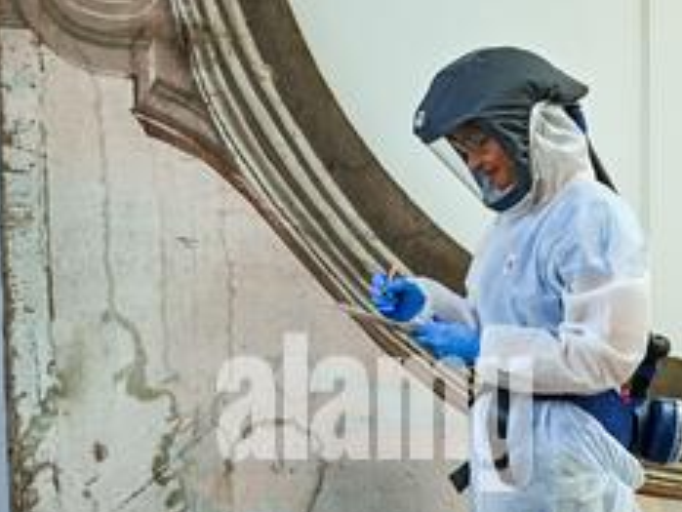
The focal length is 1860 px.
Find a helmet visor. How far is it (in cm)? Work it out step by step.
Location: (478, 165)
Edge pixels: (440, 138), (513, 194)
Apparent size = sqrt((513 - 440)^2 + (194 - 138)^2) = 92 px
Real size: about 18.1 cm
Distance = focal length * real size / apparent size = 1860 * 18.1 / 92 = 365.9 cm
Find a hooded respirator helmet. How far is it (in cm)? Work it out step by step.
Location: (496, 112)
Edge pixels: (422, 141), (578, 80)
Apparent size = sqrt((578 - 422)^2 + (141 - 80)^2) = 168 px
Real size: about 33.4 cm
Distance = focal length * real size / apparent size = 1860 * 33.4 / 168 = 369.8 cm
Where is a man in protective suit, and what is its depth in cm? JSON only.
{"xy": [548, 393], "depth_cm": 364.3}
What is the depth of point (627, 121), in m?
4.015
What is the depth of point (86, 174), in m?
3.787
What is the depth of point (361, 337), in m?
3.877
